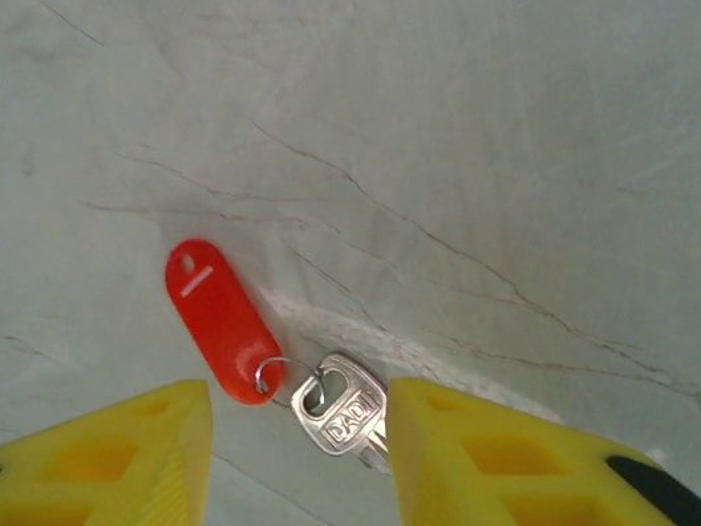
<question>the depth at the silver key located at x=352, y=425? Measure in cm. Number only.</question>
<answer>12.5</answer>
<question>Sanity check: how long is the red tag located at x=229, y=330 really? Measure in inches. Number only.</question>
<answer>1.9</answer>
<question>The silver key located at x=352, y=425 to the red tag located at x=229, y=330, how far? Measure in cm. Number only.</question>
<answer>3.9</answer>
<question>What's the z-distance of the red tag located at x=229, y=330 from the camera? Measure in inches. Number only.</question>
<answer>5.4</answer>
